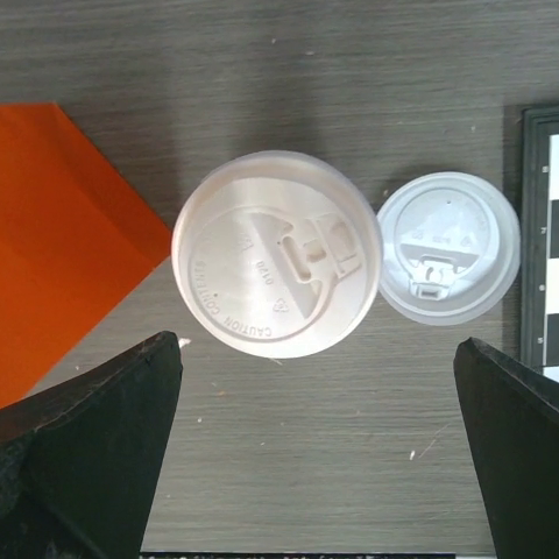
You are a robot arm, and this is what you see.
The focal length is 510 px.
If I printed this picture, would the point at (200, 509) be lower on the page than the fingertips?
Yes.
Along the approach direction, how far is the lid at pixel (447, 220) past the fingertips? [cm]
14 cm.
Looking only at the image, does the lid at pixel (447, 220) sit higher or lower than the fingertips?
Higher.
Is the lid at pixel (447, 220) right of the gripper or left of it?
Right.
